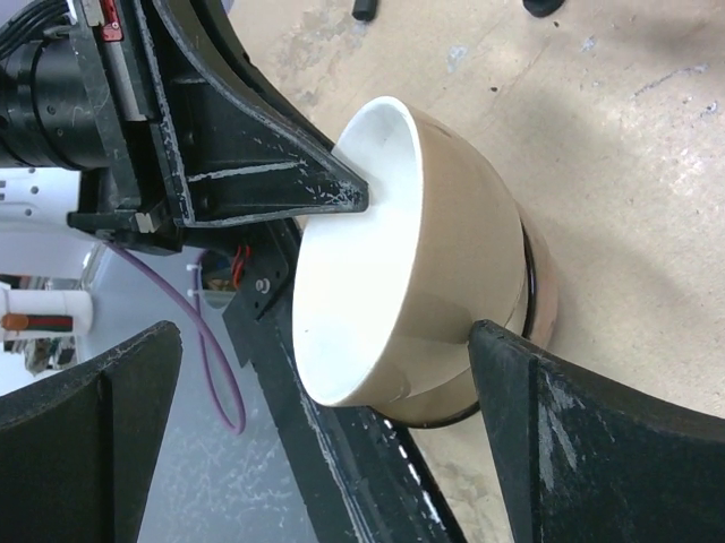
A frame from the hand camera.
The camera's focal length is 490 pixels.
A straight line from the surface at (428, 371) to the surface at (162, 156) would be 0.136 metres long.
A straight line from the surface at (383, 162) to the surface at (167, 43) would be 0.096 metres long.
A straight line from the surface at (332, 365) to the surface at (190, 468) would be 0.391 metres long.
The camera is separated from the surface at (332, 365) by 0.206 metres.
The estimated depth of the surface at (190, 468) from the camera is 0.512 metres.
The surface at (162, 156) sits 0.198 metres from the camera.
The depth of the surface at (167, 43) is 0.183 metres.
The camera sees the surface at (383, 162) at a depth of 0.210 metres.
